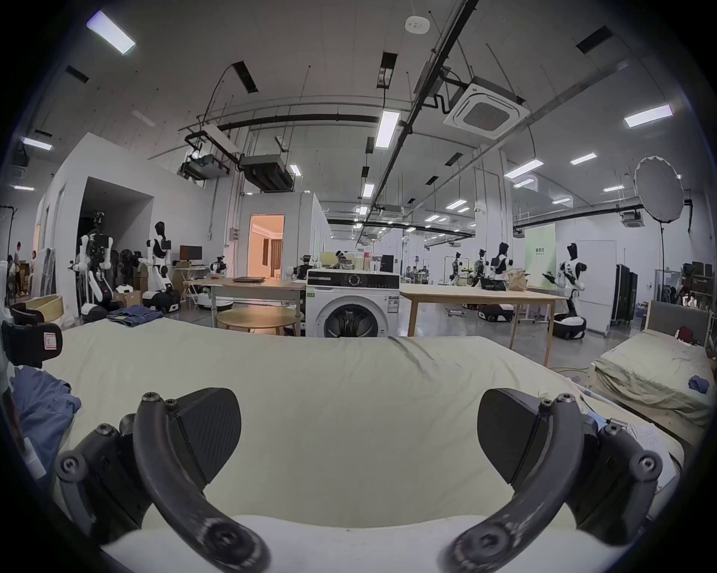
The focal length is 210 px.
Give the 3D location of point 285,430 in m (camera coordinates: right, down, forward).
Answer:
(-0.136, 0.266, 0.320)

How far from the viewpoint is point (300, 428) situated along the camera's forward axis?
331 millimetres

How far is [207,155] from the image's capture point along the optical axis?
12.590 feet

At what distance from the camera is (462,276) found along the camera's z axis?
629.1cm

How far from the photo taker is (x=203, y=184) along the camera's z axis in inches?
190.80

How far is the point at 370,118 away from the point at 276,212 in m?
4.020

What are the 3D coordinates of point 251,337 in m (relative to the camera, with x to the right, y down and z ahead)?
(-0.450, 0.214, 0.808)

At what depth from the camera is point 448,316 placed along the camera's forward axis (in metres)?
4.157

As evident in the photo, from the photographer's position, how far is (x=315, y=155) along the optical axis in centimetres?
707.8

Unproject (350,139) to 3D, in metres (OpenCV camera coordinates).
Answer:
(-0.282, -5.009, 6.130)

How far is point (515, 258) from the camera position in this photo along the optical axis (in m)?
5.539

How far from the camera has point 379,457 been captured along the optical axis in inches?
10.71

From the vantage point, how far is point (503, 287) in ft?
6.043

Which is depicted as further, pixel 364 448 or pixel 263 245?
pixel 263 245

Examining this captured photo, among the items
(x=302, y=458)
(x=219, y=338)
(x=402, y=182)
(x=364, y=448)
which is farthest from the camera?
(x=402, y=182)

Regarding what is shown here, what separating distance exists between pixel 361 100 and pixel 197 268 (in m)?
5.048

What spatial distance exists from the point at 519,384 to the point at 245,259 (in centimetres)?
692.4

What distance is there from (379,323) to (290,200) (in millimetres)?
5901

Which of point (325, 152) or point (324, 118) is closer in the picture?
point (324, 118)

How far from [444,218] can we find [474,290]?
746.2 centimetres

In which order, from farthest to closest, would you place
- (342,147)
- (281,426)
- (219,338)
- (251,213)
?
(342,147) > (251,213) > (219,338) > (281,426)

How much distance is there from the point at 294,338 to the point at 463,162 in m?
8.770

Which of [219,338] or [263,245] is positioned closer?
[219,338]
